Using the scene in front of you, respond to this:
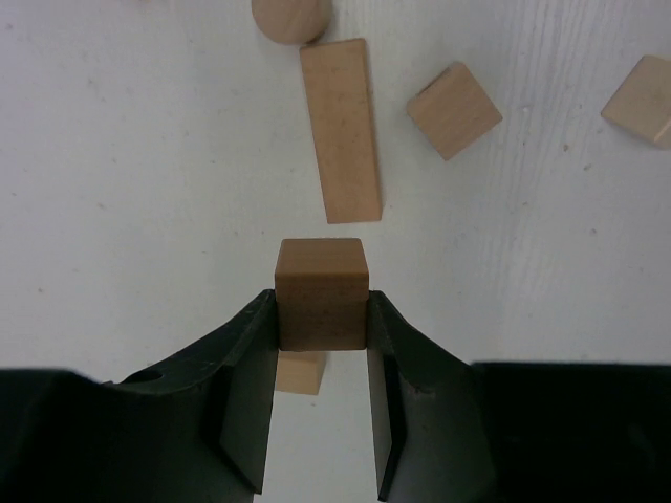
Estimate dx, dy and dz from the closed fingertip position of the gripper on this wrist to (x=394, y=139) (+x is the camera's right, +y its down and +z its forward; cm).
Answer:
(3.6, -8.6, 7.1)

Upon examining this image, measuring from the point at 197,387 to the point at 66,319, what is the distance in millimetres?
321

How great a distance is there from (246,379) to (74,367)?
329mm

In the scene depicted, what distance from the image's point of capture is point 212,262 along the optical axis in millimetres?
272

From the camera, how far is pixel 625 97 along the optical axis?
0.633 ft

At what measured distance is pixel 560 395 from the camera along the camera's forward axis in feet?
0.106

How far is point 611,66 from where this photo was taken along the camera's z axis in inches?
7.58

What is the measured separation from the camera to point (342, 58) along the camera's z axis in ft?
0.642

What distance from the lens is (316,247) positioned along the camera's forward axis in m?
0.150

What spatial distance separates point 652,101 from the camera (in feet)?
0.611

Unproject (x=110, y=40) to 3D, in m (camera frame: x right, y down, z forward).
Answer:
(-0.126, -0.117, 0.220)

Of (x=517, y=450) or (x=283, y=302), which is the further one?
(x=283, y=302)

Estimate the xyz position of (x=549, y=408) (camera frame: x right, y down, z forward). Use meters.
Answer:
(0.016, 0.012, 0.032)

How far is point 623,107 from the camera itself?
7.61 inches

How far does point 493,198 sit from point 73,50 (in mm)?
246

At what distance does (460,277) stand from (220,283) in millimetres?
158

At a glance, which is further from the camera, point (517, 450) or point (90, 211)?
point (90, 211)

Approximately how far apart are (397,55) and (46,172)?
23.1 cm

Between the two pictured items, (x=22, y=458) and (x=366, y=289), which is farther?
(x=366, y=289)

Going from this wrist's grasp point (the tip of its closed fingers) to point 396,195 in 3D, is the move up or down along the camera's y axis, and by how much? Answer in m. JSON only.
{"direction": "up", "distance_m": 0.058}

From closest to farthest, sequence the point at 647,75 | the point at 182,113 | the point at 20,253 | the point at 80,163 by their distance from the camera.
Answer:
1. the point at 647,75
2. the point at 182,113
3. the point at 80,163
4. the point at 20,253

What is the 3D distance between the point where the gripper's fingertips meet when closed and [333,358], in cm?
15.3

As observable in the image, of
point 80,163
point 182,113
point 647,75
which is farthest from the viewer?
point 80,163

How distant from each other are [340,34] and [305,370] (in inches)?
7.53

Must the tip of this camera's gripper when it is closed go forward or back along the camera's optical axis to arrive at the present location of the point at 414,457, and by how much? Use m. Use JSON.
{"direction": "back", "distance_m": 0.085}

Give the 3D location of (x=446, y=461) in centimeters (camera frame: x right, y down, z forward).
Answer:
(1.4, 2.7, 5.3)

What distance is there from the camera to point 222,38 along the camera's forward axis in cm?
21.3
